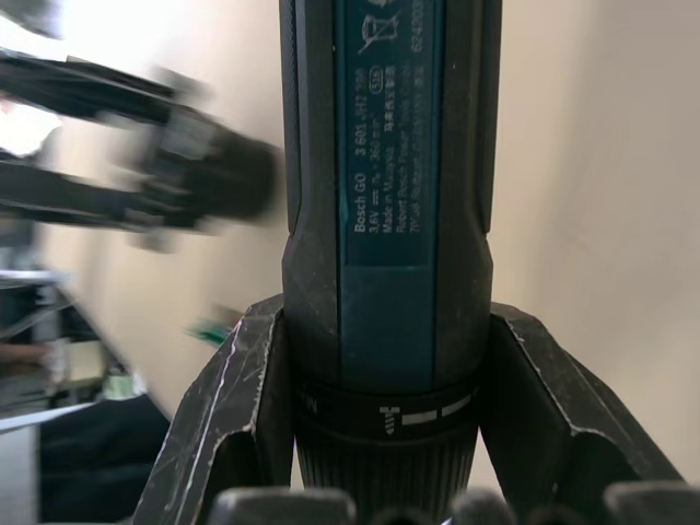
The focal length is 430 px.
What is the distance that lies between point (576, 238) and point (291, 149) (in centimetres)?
9.3

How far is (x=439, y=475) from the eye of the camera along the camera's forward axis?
2.94 inches

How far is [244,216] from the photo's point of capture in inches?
8.93

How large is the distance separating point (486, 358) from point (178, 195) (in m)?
0.163

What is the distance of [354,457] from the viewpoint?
0.072 metres

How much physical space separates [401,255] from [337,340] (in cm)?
1.7

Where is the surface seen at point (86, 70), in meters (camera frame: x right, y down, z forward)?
(-0.105, -0.074, 0.169)

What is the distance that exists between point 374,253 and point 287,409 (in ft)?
0.106

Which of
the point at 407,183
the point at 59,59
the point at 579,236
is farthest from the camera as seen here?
the point at 59,59

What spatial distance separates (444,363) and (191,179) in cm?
16.2

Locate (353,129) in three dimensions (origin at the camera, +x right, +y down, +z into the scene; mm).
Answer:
(0, -18, 60)

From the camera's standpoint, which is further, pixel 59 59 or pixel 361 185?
pixel 59 59

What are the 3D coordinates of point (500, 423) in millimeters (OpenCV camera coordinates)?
(25, 28, 72)

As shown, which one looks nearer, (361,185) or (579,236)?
(361,185)

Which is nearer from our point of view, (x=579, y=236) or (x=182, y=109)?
(x=579, y=236)

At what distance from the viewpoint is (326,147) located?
6.2cm

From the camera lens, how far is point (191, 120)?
0.189m

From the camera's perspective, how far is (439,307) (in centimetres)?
6.4

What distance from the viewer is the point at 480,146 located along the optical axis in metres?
0.063

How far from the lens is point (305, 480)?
0.280 ft

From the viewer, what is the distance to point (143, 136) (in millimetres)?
187

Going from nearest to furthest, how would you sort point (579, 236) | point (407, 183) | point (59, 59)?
point (407, 183) → point (579, 236) → point (59, 59)
